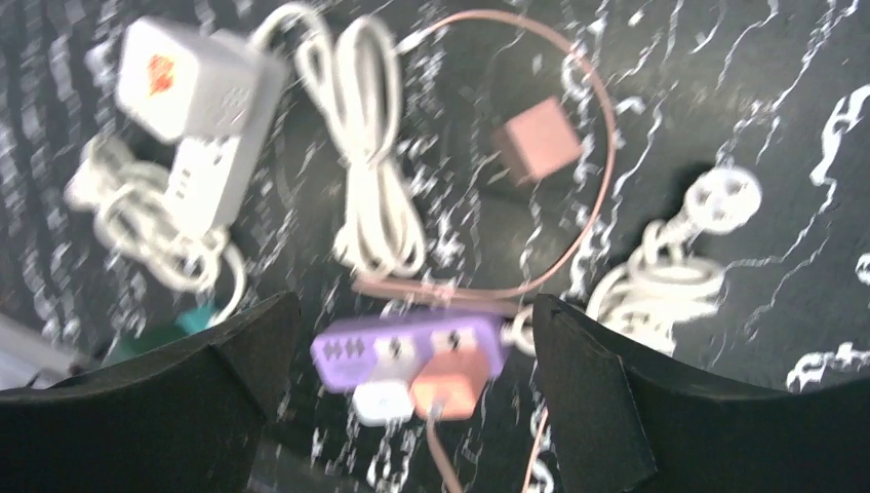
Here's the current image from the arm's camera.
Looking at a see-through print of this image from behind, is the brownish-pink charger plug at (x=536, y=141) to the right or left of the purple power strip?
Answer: Left.
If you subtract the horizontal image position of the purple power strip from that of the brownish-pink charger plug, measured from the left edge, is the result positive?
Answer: Yes.
